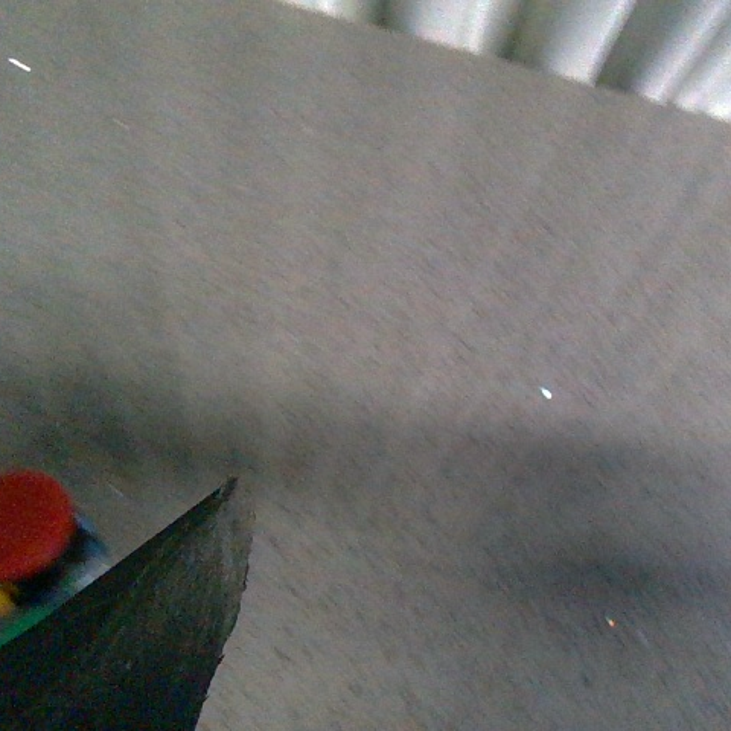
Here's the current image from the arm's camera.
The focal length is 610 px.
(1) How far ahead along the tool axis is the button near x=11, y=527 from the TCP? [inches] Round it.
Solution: approx. 2 in
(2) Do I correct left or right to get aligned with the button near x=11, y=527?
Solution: left
